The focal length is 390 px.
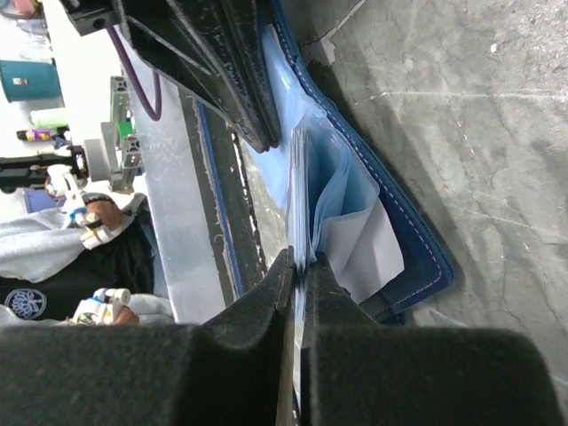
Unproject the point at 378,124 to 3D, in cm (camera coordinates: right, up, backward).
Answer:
(3.7, 3.5, -14.9)

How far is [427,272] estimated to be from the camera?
0.427 feet

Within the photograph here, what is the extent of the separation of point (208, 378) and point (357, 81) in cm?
14.3

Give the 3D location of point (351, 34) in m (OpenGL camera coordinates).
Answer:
(0.028, 0.073, -0.154)

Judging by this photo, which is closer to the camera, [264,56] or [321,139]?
[321,139]

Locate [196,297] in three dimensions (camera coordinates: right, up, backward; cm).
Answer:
(-11.6, -11.3, -52.9)

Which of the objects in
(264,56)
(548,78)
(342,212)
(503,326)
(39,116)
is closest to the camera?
(548,78)

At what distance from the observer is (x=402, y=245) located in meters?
0.137

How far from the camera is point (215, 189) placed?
1.138ft

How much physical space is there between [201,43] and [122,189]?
103.7 centimetres

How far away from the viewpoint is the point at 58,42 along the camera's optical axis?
241.8 cm

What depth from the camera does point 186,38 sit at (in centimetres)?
17.0

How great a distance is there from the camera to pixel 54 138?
248.4 centimetres

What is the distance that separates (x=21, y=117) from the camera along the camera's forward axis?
2417 mm

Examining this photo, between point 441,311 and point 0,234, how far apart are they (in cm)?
129.0

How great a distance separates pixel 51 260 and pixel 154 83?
84.9 centimetres

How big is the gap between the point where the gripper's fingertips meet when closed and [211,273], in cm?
29.1

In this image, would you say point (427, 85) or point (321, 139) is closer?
point (427, 85)

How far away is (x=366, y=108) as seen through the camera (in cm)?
15.4

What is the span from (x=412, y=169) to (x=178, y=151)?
0.361 metres

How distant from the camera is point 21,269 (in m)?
1.072

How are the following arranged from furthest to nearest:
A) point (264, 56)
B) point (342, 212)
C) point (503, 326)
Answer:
point (264, 56), point (342, 212), point (503, 326)

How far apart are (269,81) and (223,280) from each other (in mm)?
248

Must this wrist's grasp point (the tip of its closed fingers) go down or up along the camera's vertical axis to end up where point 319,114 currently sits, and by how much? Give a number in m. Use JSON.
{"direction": "up", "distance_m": 0.058}

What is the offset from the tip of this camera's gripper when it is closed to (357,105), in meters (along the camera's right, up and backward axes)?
(0.023, 0.063, -0.009)

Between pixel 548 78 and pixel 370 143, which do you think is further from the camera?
pixel 370 143

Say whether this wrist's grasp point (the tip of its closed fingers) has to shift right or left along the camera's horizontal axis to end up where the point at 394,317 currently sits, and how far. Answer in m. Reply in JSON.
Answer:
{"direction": "right", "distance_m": 0.037}
